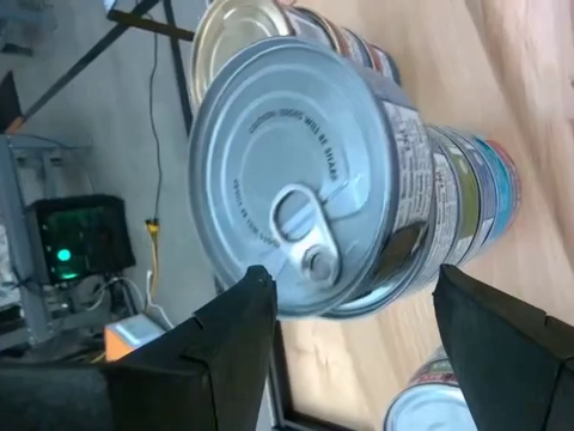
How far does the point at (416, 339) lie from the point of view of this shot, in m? About 0.303 m.
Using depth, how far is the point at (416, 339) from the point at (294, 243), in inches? Close to 9.1 in.
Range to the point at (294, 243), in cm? 11.6 cm or so.
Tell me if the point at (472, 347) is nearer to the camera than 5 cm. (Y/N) N
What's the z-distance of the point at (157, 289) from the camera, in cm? It's roughly 270.1 cm from the lens.
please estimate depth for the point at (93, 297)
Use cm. Somewhere near 300.2 cm.
